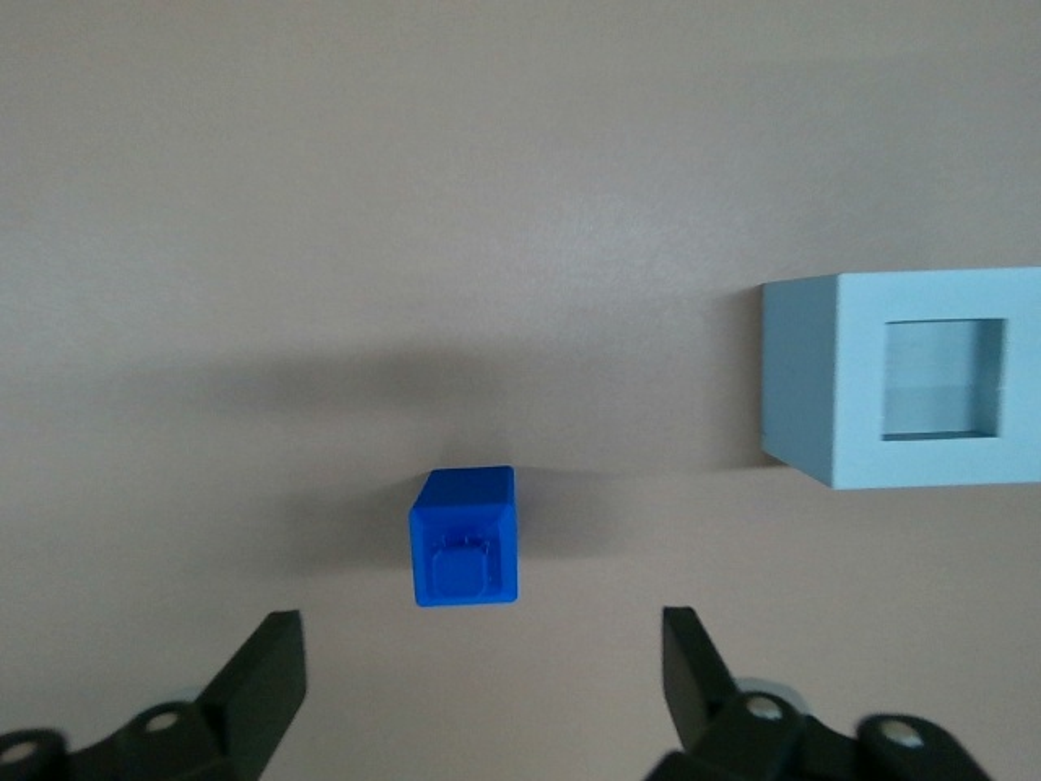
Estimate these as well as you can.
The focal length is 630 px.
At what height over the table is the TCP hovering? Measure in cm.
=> 18.1 centimeters.
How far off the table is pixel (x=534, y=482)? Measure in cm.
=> 0.0 centimeters.
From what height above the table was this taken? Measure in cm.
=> 32.9 centimeters.
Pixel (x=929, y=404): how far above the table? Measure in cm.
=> 7.2 centimeters.
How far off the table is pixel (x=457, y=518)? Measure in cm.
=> 7.0 centimeters.
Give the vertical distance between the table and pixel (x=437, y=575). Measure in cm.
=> 7.5 centimeters.
